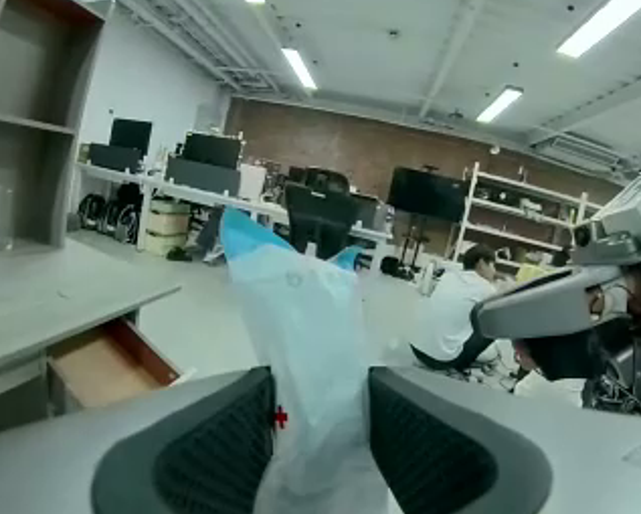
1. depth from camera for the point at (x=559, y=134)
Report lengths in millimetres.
3786 millimetres.
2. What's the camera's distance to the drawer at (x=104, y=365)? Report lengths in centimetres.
48.8 centimetres.
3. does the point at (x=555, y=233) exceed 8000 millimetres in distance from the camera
Nope.
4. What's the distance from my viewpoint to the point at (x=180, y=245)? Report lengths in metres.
3.253 metres.
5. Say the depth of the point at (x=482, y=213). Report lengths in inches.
178.4 inches.
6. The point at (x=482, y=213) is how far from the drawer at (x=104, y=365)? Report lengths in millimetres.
5122 millimetres.
